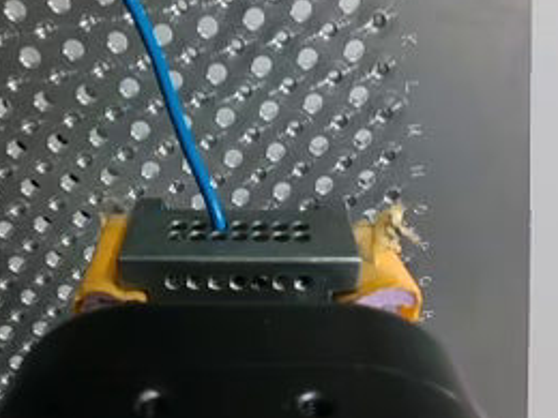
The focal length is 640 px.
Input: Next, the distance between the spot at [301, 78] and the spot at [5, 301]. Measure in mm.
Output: approximately 195 millimetres
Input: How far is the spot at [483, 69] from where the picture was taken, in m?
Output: approximately 0.283 metres
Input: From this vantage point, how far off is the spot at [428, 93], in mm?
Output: approximately 287 millimetres
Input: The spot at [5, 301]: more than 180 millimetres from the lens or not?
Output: yes
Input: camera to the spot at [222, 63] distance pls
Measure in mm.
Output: approximately 280 millimetres
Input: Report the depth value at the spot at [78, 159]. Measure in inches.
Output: approximately 11.8 inches
